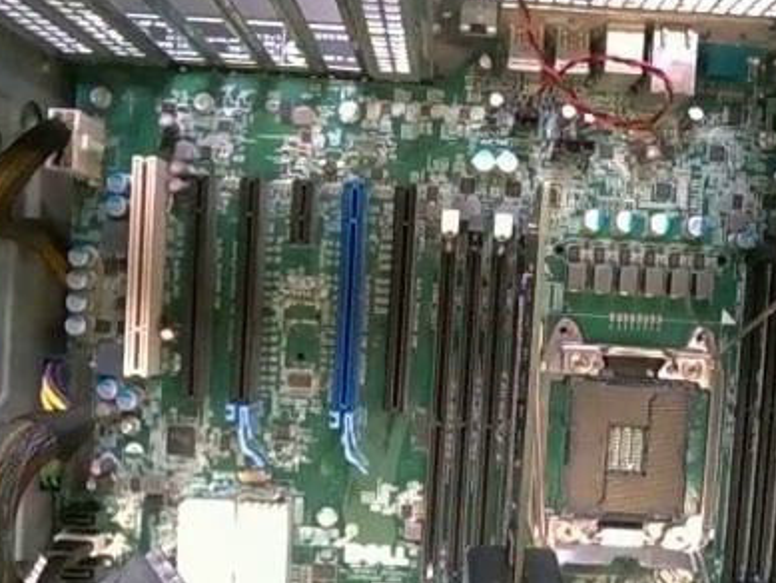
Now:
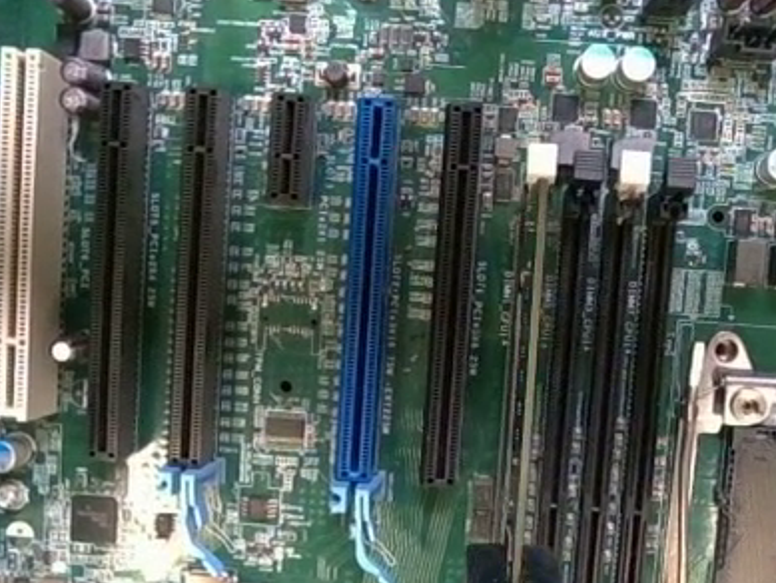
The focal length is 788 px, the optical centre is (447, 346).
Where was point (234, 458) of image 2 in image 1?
[268, 400]
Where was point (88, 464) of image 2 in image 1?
[179, 404]
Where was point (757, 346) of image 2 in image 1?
[585, 327]
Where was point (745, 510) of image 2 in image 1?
[580, 427]
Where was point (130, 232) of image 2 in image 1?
[205, 263]
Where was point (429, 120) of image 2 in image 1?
[386, 194]
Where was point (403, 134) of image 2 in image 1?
[370, 203]
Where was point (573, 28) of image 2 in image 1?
[471, 139]
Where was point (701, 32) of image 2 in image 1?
[547, 141]
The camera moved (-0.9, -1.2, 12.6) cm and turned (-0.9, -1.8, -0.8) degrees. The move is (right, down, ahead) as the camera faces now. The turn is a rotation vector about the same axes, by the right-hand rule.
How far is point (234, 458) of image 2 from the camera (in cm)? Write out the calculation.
Same point in image 1: (268, 400)
Lens distortion: small
Corrected for the turn = (268, 400) rotated by (0.9, 1.8, 0.8) degrees = (293, 385)
Disparity in y = 385 - 458 = -73 px
Pixels from centre = 385 - 346 = 39 px
Depth = (focal length * move down - pixels from centre * move ahead) / disparity = (788 * (-1.2) - 39 * 12.6) / (-73) = (-945.6 - 491.4) / (-73) = -1437 / (-73) = 19.7 cm
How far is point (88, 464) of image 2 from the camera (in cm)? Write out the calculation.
Same point in image 1: (179, 404)
Lens distortion: small
Corrected for the turn = (179, 404) rotated by (0.9, 1.8, 0.8) degrees = (206, 388)
Disparity in x = 206 - 88 = 118 px
Pixels from centre = 206 - 447 = -241 px
Depth = (focal length * move right - pixels from centre * move ahead) / disparity = (788 * (-0.9) - (-241) * 12.6) / 118 = (-709.2 - (-3036.6)) / 118 = 2327.4 / 118 = 19.7 cm
